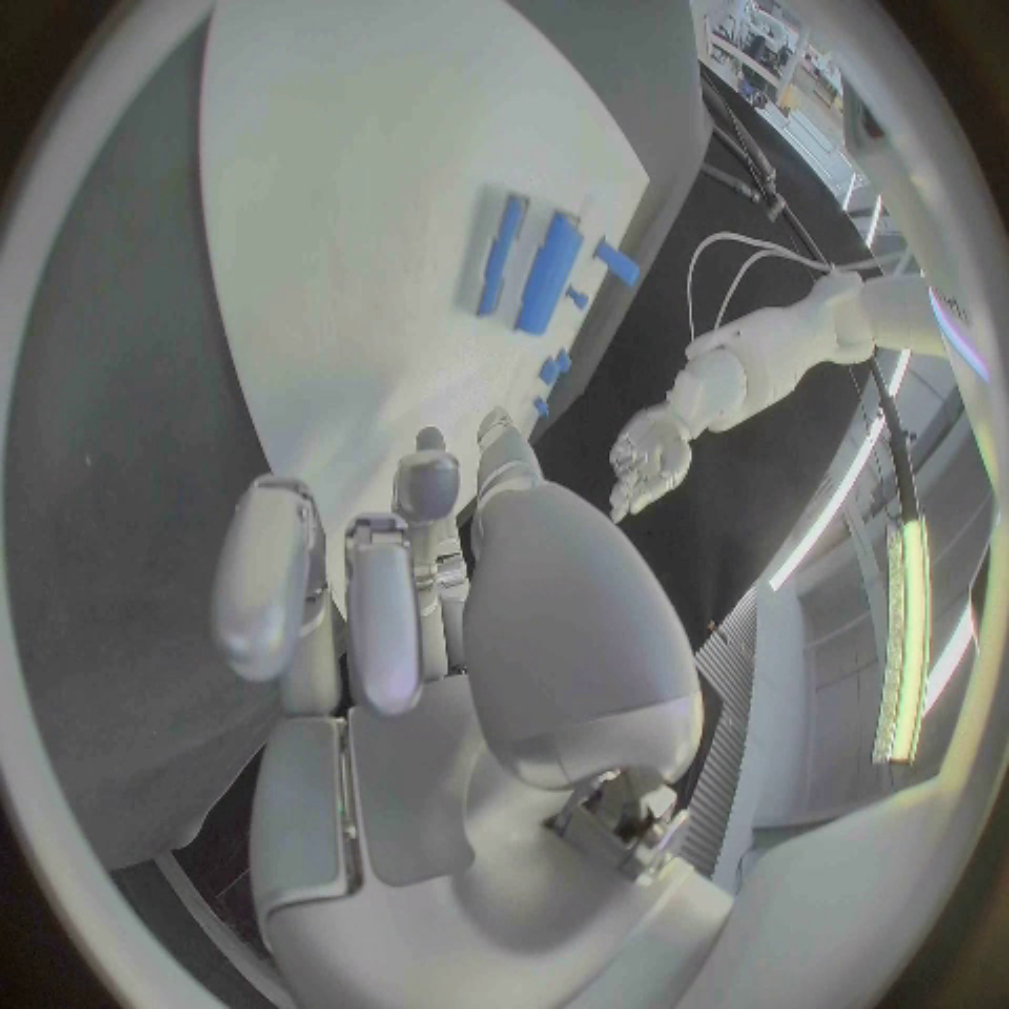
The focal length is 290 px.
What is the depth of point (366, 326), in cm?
10.2
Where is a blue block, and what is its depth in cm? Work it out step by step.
Position in the image: (547, 278)
Endpoints: (528, 330), (569, 222)
Apparent size = sqrt((569 - 528)^2 + (330 - 222)^2) = 116 px
True size ≈ 6.0 cm
Distance = focal length * true size / apparent size = 290 * 6.0 / 116 = 15.0 cm
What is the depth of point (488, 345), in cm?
19.5
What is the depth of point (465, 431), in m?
0.259
